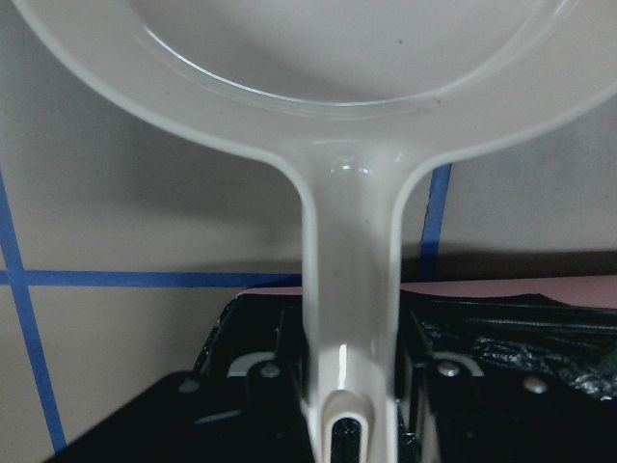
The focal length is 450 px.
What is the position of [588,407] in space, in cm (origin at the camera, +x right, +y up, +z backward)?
(5.7, -3.7, -9.4)

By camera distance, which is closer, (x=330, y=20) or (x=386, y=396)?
(x=386, y=396)

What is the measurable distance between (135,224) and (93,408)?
0.445ft

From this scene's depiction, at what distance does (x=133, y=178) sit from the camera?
0.239 m

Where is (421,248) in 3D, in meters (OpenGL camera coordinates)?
(0.061, -0.011, -0.260)

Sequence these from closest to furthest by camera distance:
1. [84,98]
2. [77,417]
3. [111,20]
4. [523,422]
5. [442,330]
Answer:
[523,422]
[111,20]
[442,330]
[84,98]
[77,417]

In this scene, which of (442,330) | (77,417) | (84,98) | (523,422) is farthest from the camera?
(77,417)

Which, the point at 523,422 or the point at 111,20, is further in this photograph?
the point at 111,20

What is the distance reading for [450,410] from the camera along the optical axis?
0.092m

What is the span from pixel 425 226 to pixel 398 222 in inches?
4.86

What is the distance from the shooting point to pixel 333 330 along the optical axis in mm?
146

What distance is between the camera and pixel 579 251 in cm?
26.5

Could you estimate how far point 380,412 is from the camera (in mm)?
143

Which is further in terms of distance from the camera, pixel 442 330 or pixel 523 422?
pixel 442 330

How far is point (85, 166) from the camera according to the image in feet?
0.772

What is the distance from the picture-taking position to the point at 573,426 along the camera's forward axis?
0.291ft

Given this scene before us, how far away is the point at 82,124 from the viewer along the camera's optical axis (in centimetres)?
22.8

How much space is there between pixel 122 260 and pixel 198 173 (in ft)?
0.227

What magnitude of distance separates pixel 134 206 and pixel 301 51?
0.127 m

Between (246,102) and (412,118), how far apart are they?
0.064 metres

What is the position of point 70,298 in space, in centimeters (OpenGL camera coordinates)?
(-14.4, -4.0, -26.3)

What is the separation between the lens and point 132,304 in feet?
0.874

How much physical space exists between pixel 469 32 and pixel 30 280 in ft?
0.858
